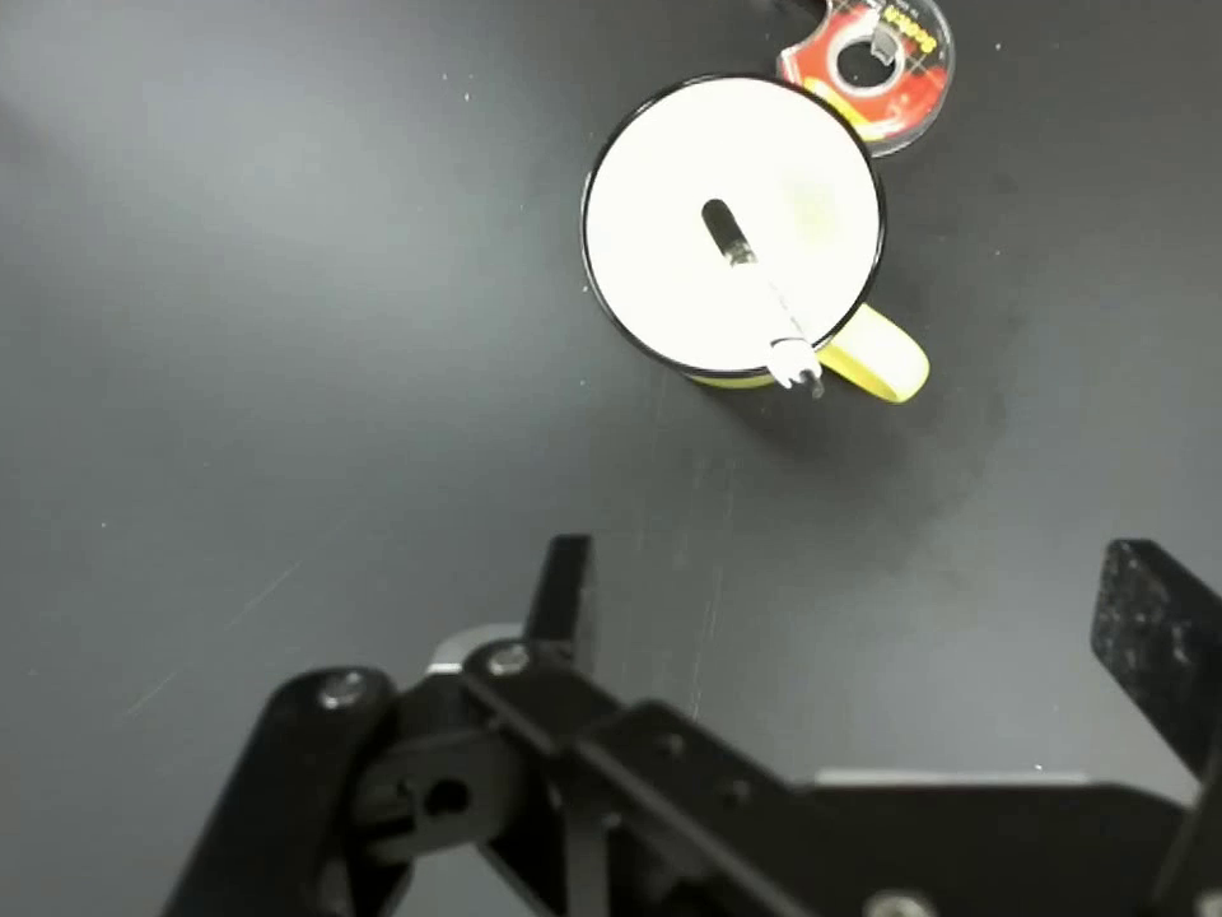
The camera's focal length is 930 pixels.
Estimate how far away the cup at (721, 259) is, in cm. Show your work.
Physical size ~ 9.2 cm
Edge pixels: (595, 294), (885, 216)
Apparent size = sqrt((885 - 595)**2 + (294 - 216)**2) = 300 px
Distance = focal length * physical size / apparent size = 930 * 9.2 / 300 = 28.5 cm
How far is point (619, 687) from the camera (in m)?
0.38
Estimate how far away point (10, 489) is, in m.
0.40
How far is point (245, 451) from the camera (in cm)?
39.4
